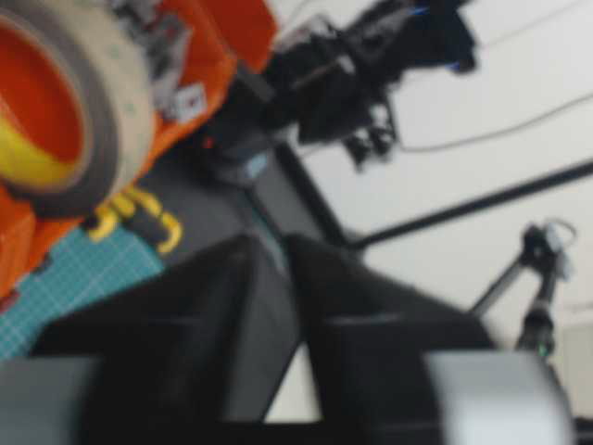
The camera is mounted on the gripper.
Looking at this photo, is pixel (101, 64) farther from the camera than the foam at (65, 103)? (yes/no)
No

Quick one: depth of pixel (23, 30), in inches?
That's 9.0 in.

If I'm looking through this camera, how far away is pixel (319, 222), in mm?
Pixel (319, 222) sits about 1030 mm away.

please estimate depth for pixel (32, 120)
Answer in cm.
It's about 30.2 cm away.

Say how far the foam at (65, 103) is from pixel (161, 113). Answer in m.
roughly 0.085 m

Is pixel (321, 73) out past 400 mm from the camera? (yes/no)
Yes

